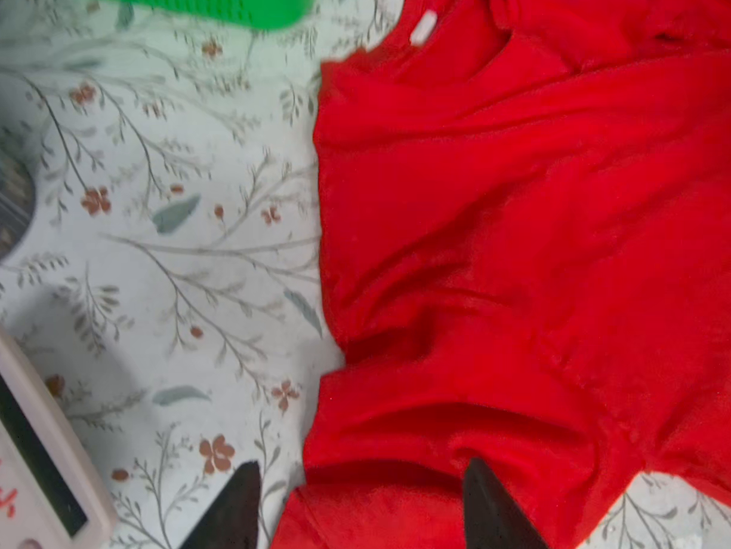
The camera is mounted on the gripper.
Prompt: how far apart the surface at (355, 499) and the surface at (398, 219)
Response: Best guess: 150 millimetres.

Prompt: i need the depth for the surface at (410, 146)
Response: Estimated at 263 millimetres.

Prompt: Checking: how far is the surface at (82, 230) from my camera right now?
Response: I'd say 245 millimetres.

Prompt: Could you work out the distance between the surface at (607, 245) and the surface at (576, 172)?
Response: That's roughly 49 millimetres.

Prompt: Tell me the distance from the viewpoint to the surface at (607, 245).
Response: That's 262 millimetres.

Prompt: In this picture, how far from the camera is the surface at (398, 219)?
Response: Its depth is about 255 millimetres.

